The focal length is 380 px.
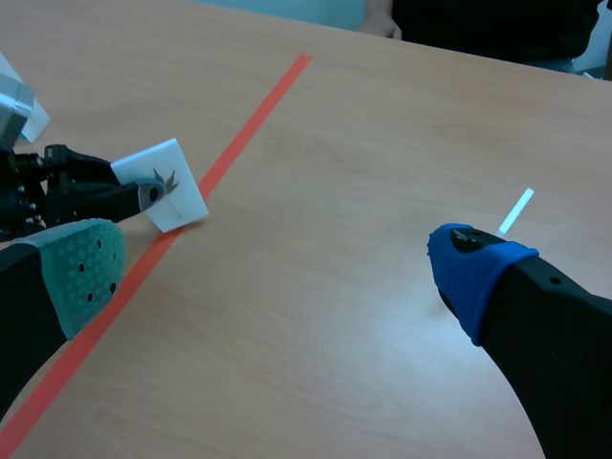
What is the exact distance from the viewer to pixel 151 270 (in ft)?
1.206

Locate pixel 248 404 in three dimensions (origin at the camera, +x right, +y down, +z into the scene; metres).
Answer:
(-0.051, 0.141, 0.298)

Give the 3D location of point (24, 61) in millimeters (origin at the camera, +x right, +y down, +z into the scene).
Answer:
(-451, -261, 579)

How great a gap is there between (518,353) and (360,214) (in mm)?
326

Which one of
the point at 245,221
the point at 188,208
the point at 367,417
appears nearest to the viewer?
the point at 367,417

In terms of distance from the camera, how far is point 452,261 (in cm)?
10.2

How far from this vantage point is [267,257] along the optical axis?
0.375 metres

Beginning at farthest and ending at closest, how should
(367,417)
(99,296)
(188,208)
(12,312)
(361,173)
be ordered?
(361,173)
(188,208)
(367,417)
(99,296)
(12,312)

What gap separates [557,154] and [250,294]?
0.400 metres

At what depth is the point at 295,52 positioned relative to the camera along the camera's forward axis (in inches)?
23.06

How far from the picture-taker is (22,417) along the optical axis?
0.292 metres

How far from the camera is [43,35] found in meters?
0.622

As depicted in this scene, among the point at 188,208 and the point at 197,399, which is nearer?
the point at 197,399

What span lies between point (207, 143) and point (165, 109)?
0.317 ft

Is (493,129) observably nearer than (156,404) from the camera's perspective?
No

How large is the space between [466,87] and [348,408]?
457mm

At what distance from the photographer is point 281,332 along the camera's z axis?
13.06 inches

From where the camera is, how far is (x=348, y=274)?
0.364 meters

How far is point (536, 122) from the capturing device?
484 mm

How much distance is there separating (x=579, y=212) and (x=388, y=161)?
214mm

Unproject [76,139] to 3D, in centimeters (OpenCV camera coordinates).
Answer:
(-30.3, -11.4, 47.6)

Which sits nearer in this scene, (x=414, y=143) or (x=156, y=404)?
(x=156, y=404)

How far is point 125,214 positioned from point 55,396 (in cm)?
16.1
